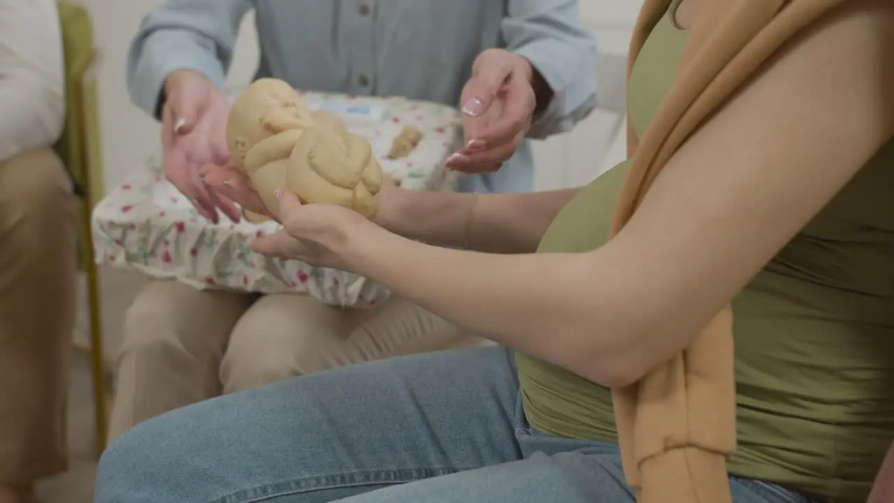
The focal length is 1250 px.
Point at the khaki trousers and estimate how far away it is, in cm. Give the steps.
Pixel: (251, 344)
Edges: (120, 360), (479, 339)
Size in the image = sqrt((479 - 120)**2 + (360 - 339)**2) = 360 px
True size ~ 38.3 cm
Distance = focal length * true size / size in the image = 1250 * 38.3 / 360 = 133.0 cm
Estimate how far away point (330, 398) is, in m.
1.135
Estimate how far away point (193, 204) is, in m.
1.286
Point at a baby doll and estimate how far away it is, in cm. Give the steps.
Pixel: (299, 150)
Edges: (232, 109), (376, 199)
Size in the image = sqrt((376 - 232)**2 + (199 - 109)**2) = 170 px
True size ~ 15.5 cm
Distance = focal length * true size / size in the image = 1250 * 15.5 / 170 = 114.0 cm
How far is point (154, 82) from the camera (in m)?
1.394
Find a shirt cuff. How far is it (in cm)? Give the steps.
Pixel: (166, 66)
Edges: (128, 86), (213, 54)
Size in the image = sqrt((213 - 128)**2 + (86 - 54)**2) = 91 px
True size ~ 10.1 cm
Distance = focal length * true size / size in the image = 1250 * 10.1 / 91 = 138.7 cm
